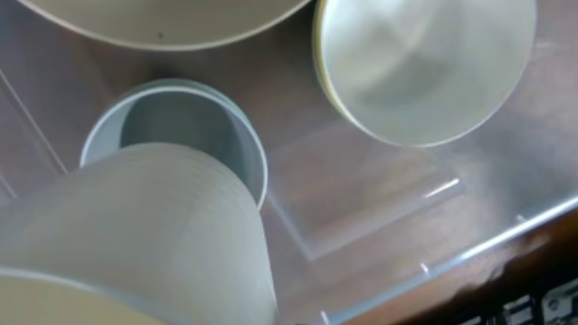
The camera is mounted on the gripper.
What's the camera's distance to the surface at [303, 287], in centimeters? 36.1 cm
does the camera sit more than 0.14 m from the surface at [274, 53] yep
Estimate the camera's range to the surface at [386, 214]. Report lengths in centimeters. 35.7 cm
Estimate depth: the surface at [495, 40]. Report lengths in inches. 11.0 in
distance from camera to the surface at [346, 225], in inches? 13.9 in
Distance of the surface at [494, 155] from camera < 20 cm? nope
